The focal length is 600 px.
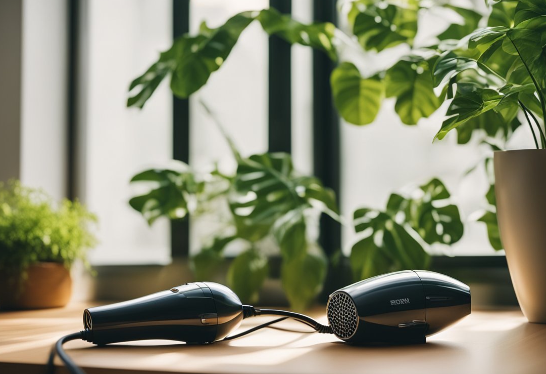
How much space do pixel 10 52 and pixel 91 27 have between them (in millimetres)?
269

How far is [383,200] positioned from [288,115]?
0.33 metres

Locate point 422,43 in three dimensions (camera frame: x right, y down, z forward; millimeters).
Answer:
(358, -343, 1448)

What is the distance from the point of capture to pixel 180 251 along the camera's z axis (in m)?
1.64

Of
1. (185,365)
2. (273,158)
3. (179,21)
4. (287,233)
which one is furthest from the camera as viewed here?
(179,21)

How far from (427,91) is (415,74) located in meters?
0.05

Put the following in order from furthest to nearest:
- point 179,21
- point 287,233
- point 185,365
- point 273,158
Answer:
point 179,21 > point 273,158 > point 287,233 > point 185,365

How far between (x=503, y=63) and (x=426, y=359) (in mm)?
623

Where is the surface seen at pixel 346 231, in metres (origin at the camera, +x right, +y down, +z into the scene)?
(0.19, 0.11, 1.54)

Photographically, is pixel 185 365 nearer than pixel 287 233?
Yes

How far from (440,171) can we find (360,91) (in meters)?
0.31

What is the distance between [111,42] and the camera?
1.81 m

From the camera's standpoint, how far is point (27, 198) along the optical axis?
151 cm

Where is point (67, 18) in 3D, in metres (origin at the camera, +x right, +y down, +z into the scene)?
(-0.61, -0.50, 1.80)

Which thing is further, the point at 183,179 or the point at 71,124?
the point at 71,124

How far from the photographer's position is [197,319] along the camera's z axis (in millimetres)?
765

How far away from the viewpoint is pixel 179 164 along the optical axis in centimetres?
154

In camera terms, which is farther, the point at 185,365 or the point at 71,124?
the point at 71,124

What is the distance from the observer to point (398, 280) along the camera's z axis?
784 millimetres

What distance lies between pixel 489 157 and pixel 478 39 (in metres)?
0.47

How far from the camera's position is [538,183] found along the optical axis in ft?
3.10

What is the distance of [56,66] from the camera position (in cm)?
175

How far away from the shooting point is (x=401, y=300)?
2.50 feet
